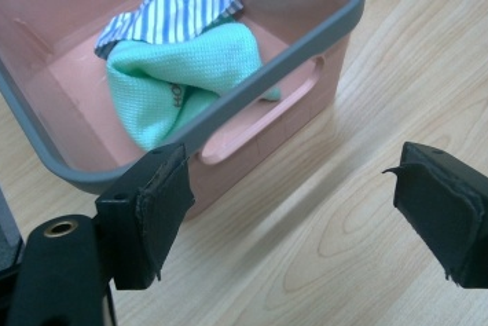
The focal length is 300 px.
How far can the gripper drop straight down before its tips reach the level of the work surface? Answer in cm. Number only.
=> 9.0
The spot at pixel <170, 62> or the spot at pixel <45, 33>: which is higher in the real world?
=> spot at pixel <170, 62>
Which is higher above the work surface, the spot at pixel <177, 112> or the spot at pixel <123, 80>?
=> spot at pixel <123, 80>
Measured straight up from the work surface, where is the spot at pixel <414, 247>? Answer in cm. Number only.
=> 0.0
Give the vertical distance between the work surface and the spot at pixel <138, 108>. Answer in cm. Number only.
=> 3.7
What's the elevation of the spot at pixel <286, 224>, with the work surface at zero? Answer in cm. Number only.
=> 0.0
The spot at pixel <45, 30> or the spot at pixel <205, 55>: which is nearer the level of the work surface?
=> spot at pixel <45, 30>
